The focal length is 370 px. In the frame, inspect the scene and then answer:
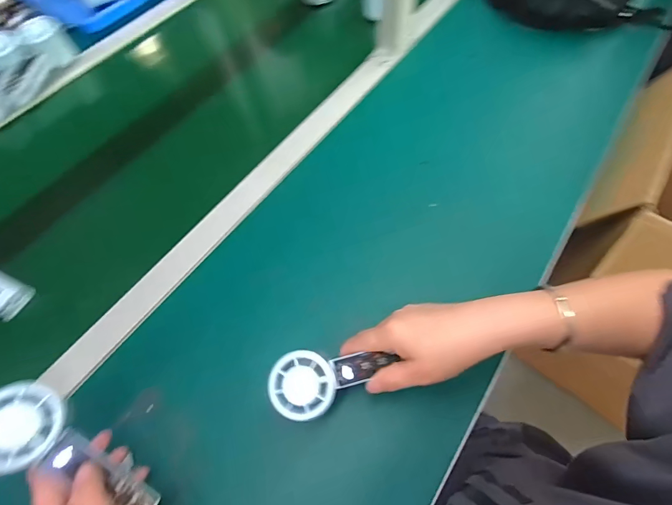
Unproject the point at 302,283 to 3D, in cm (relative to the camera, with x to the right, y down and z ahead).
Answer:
(-5.0, 4.9, 59.2)

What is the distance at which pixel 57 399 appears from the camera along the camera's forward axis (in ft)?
1.018

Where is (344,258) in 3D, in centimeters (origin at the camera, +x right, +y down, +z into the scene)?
(1.6, 1.0, 60.8)

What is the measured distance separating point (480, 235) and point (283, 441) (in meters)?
0.388

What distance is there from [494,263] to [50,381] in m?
0.563

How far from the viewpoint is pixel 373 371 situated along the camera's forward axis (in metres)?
0.339

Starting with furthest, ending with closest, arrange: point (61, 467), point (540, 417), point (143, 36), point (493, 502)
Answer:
point (540, 417), point (143, 36), point (61, 467), point (493, 502)

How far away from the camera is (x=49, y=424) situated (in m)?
0.304

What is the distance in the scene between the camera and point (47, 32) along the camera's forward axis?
2.031 ft

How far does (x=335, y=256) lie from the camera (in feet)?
1.990

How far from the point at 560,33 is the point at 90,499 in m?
0.864

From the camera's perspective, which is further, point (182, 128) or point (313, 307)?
point (182, 128)

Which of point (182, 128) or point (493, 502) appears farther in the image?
point (182, 128)

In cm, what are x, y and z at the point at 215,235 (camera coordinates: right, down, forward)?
(-16.0, -2.3, 50.6)

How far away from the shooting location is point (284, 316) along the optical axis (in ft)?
1.867

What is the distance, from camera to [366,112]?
1.926ft

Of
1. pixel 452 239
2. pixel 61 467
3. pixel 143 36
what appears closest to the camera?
pixel 61 467

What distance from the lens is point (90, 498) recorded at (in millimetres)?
291

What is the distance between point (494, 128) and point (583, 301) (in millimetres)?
369

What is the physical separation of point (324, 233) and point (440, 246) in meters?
0.188

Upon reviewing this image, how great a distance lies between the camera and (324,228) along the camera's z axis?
0.608 metres

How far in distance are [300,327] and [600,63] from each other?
65.5cm

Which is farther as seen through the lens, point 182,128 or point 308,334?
point 182,128
